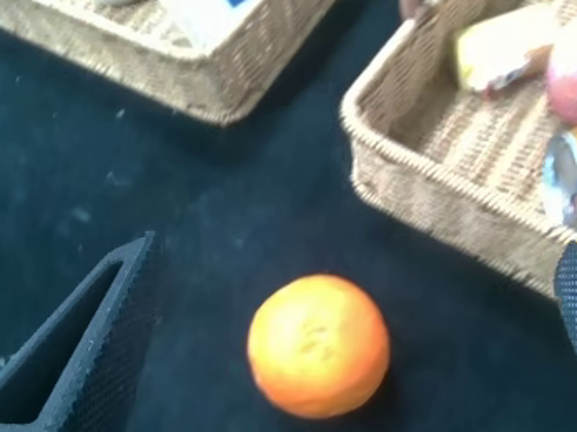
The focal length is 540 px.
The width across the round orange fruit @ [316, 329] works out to 6.8 cm.
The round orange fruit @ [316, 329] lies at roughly 25.3 cm from the camera.
